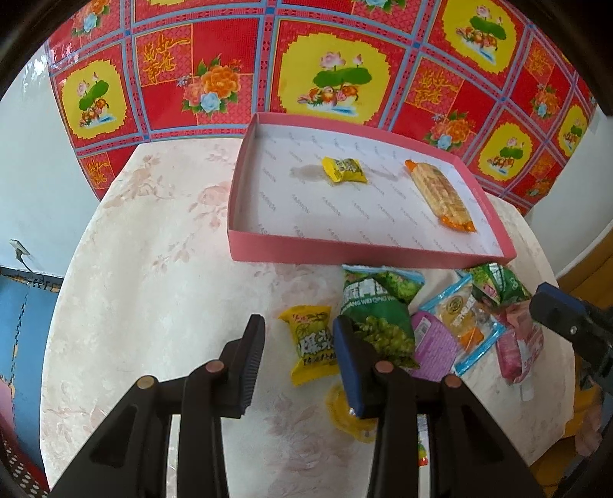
Operator: What's the distance to the spot at (x=141, y=219) from the camera position? I need it in centimeters. Roughly is fine. Format: JSON
Robot: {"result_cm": 16}
Operator: Compare the spot at (x=454, y=335) with the spot at (x=324, y=84): which one is closer to the camera? Format: JSON
Robot: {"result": "spot at (x=454, y=335)"}
Operator: In this picture, how far from the camera is the spot at (x=312, y=318)? I need it in centimeters. Roughly is fine. Format: JSON
Robot: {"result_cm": 13}
Operator: Along the viewing direction, how far away is the spot at (x=268, y=64)? I need it in centimeters. Roughly is fine. Format: JSON
Robot: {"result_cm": 17}
Operator: How far away does the spot at (x=461, y=187) sit from the point where this was shot? I need it in centimeters. Roughly is fine. Format: JSON
Robot: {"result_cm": 25}
Operator: Quick check: how far is the spot at (x=454, y=335) from the spot at (x=126, y=176)? I need it in centimeters. Roughly is fine. Format: JSON
Robot: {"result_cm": 33}
